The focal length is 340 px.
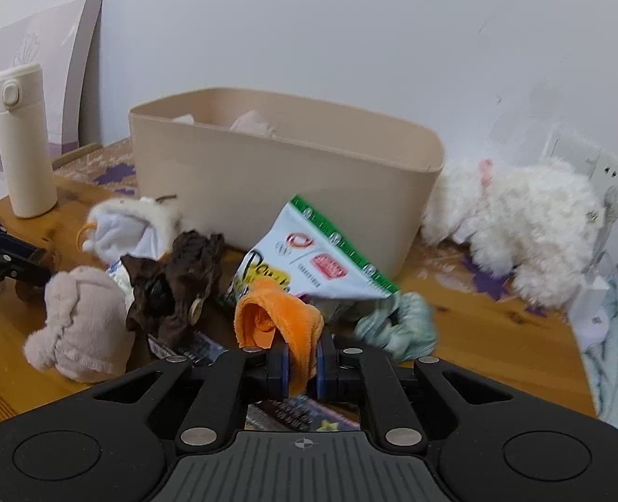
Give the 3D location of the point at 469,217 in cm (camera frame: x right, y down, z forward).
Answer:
(17.4, -3.7, 34.8)

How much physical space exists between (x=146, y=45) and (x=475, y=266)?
60.0 centimetres

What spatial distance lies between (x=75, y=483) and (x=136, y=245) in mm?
258

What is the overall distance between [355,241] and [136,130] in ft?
0.694

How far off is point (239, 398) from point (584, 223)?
1.123ft

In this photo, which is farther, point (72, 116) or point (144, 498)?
point (72, 116)

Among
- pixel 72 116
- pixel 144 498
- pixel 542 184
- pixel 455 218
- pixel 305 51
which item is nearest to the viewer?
pixel 144 498

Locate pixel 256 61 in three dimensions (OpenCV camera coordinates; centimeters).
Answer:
(-7.5, -27.5, 44.4)

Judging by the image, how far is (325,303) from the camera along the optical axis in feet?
0.636

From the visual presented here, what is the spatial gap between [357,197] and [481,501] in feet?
0.699

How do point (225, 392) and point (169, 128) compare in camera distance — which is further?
point (169, 128)

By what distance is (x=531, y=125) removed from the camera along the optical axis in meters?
0.372

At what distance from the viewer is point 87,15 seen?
1.390 ft

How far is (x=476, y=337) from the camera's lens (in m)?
0.258

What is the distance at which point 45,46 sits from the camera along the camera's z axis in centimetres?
44.3

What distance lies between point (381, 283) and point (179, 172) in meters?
0.189

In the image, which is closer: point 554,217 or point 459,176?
point 554,217

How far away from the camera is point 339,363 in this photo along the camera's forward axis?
9.8 cm

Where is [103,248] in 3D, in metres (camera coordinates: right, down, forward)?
(-0.175, -0.003, 0.259)

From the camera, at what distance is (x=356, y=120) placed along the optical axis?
39.0 cm

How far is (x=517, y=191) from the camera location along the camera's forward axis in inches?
11.80

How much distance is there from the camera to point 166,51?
1.535 ft

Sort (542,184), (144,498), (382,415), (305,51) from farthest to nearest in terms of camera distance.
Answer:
(305,51), (542,184), (382,415), (144,498)
